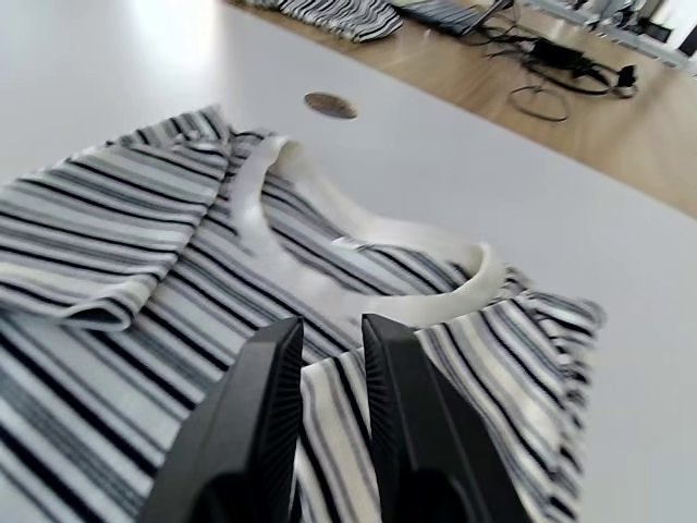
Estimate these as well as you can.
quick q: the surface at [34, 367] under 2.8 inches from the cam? no
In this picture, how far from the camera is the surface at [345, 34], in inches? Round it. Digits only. 17
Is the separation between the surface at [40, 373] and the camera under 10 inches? yes
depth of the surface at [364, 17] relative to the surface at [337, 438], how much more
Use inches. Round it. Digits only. 13
